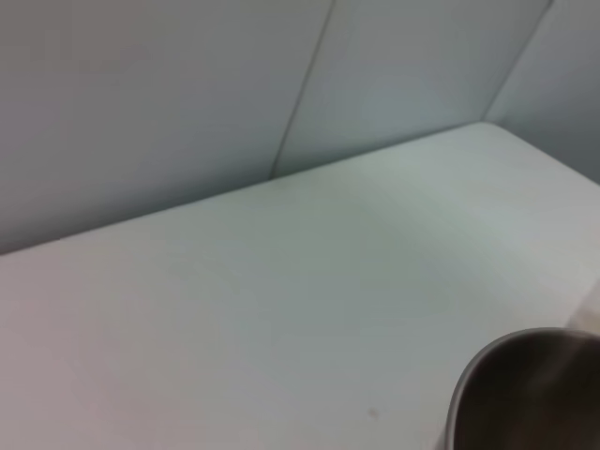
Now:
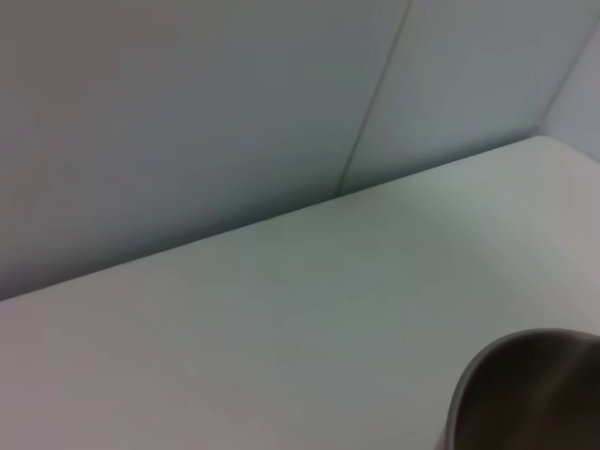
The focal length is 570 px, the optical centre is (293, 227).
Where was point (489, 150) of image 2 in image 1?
[430, 136]
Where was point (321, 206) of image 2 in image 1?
[250, 192]
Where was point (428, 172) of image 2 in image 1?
[367, 157]
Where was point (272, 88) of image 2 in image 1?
[187, 61]
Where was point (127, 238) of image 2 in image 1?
[27, 226]
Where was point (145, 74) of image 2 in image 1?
[32, 39]
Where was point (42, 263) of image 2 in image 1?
out of view
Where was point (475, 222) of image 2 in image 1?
[412, 209]
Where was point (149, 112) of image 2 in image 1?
[40, 84]
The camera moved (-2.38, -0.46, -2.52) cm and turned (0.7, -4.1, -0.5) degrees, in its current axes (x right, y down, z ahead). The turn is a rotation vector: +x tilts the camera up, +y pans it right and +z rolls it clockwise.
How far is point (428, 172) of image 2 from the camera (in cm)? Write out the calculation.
In image 1: (367, 157)
Lens distortion: small
Corrected for the turn = (367, 157) rotated by (-0.7, 4.1, 0.5) degrees = (409, 164)
Parallax in x = 409 - 428 = -19 px
Pixels from centre = 409 - 293 = 116 px
Depth = (focal length * move right - pixels from centre * move ahead) / parallax = (570 * (-2.38) - 116 * (-2.52)) / (-19) = (-1356.6 - (-292.32)) / (-19) = -1064.28 / (-19) = 56.0 cm
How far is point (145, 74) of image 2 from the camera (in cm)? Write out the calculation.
In image 1: (32, 39)
Lens distortion: small
Corrected for the turn = (32, 39) rotated by (-0.7, 4.1, 0.5) degrees = (82, 50)
Parallax in x = 82 - 145 = -63 px
Pixels from centre = 82 - 293 = -211 px
Depth = (focal length * move right - pixels from centre * move ahead) / parallax = (570 * (-2.38) - (-211) * (-2.52)) / (-63) = (-1356.6 - 531.72) / (-63) = -1888.32 / (-63) = 30.0 cm
